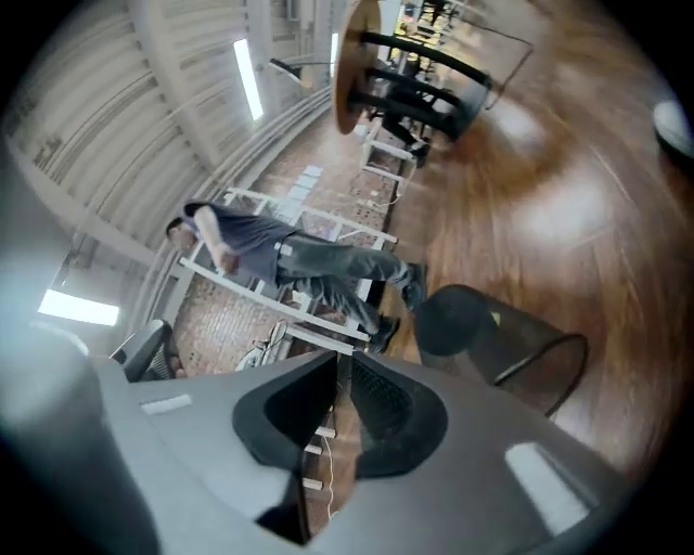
nearest to cam (the spot at x=243, y=159|the spot at x=438, y=141): the spot at x=438, y=141
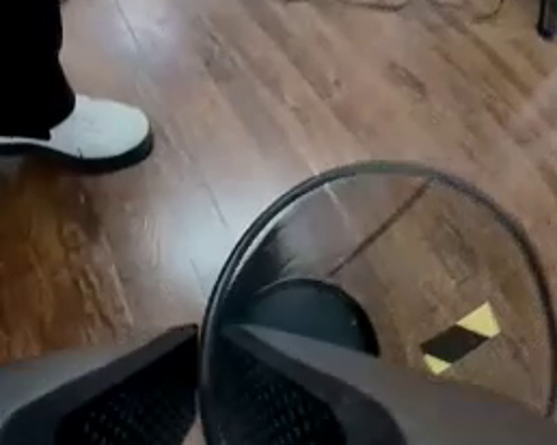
nearest to cam (the spot at x=383, y=124|the white shoe at pixel x=68, y=137): the white shoe at pixel x=68, y=137
